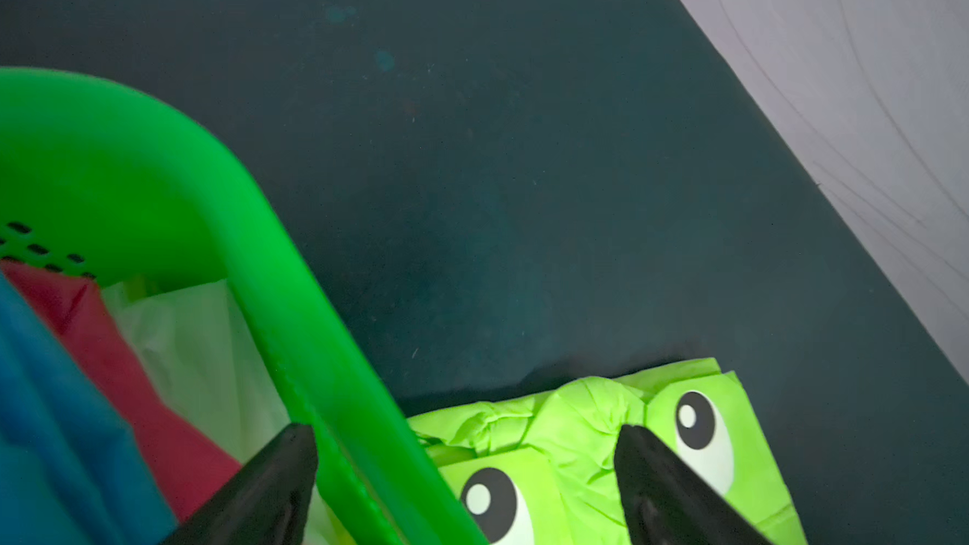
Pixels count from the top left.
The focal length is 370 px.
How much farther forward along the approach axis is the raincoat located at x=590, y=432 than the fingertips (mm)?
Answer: 67 millimeters
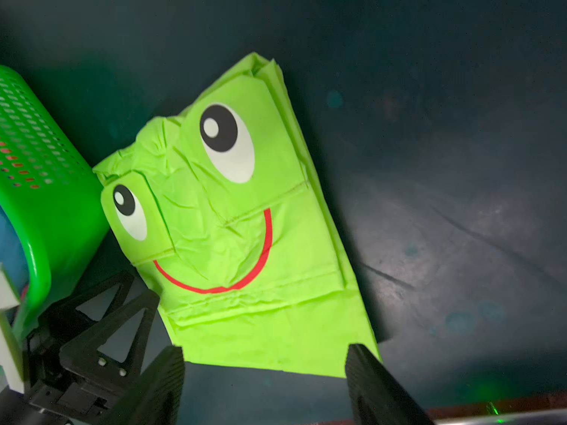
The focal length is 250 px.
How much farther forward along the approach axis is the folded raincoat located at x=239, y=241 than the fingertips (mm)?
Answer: 105 millimeters
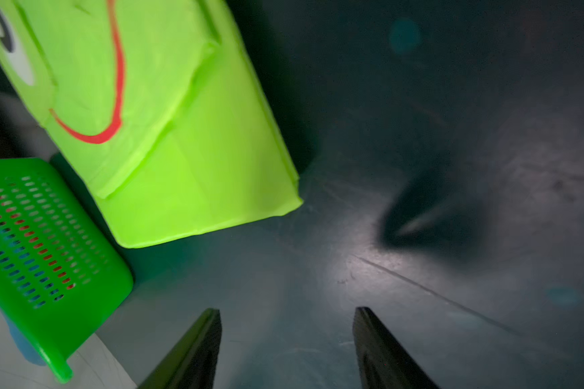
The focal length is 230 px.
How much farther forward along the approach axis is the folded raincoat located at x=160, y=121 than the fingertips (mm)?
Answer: 66 millimeters
